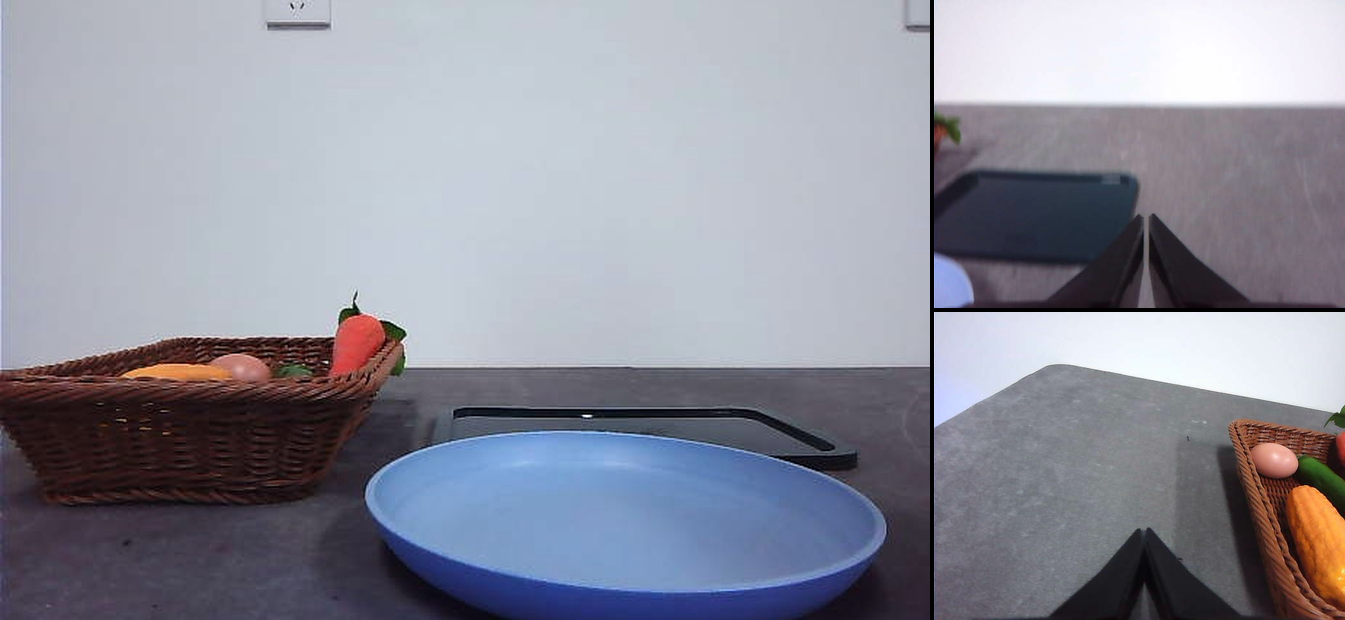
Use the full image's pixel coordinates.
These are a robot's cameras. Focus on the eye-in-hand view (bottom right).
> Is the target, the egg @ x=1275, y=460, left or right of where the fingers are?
right
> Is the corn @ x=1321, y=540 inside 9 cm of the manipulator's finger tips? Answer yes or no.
No.
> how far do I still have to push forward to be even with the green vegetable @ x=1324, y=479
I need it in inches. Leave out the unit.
9
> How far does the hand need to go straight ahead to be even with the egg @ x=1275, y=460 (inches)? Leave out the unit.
10
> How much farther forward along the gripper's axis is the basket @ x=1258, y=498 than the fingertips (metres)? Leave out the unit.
0.14
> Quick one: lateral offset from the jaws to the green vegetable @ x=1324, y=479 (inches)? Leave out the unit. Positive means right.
9
